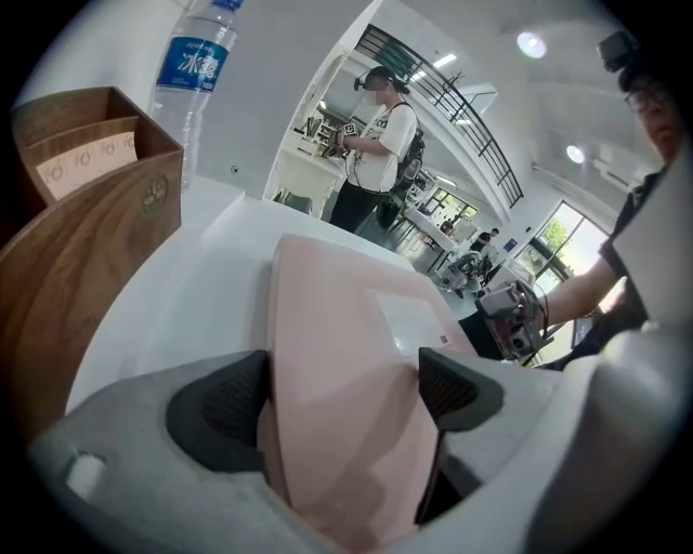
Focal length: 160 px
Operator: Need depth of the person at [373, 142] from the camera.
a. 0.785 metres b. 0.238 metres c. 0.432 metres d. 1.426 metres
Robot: a. 0.785 metres
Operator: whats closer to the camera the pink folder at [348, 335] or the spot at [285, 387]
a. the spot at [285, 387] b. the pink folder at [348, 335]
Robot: a. the spot at [285, 387]
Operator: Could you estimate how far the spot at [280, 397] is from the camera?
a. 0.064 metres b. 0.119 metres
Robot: a. 0.064 metres
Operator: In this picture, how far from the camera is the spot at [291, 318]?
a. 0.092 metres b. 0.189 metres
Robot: a. 0.092 metres
